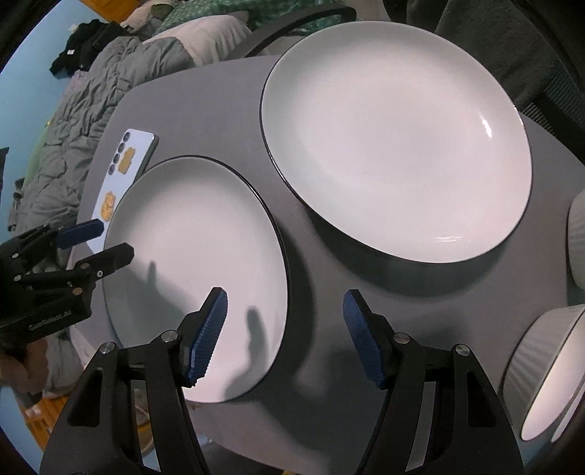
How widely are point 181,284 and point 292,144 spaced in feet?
0.415

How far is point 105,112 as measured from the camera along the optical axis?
0.481 meters

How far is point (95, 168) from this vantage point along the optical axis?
0.219 m

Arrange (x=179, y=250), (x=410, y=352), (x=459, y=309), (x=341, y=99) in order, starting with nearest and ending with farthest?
(x=410, y=352)
(x=459, y=309)
(x=341, y=99)
(x=179, y=250)

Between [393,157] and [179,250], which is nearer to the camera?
[393,157]

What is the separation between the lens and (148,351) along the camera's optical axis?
0.061m

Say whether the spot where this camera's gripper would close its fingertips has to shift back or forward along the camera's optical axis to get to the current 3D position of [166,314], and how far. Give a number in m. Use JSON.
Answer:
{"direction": "forward", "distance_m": 0.031}

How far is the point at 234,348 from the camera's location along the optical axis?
0.141m

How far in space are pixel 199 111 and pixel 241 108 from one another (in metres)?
0.045

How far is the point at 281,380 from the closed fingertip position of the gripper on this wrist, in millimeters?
61

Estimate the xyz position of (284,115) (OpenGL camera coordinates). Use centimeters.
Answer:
(0.0, 7.7, -13.2)

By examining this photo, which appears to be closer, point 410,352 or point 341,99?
point 410,352

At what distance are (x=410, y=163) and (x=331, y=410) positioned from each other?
0.554 feet

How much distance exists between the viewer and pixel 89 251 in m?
0.205

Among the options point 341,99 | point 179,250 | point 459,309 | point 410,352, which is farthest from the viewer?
point 179,250

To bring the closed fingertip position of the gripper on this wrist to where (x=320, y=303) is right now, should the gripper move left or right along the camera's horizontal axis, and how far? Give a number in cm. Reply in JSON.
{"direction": "right", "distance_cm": 2.1}

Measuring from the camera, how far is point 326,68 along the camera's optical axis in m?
0.131

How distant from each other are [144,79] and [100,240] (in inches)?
23.76

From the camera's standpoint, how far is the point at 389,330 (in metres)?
0.076

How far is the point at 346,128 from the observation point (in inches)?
5.16

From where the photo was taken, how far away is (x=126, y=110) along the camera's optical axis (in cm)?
21.6

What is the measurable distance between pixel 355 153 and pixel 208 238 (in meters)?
0.113

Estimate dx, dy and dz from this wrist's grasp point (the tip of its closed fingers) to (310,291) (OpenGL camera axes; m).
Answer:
(0.015, 0.003, -0.004)

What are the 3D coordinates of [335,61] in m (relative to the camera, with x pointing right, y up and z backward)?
(0.038, 0.129, -0.128)

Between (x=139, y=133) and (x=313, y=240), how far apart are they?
21.6 cm

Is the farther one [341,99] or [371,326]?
[341,99]

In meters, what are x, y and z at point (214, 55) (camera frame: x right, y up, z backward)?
(-0.245, 0.642, -0.595)
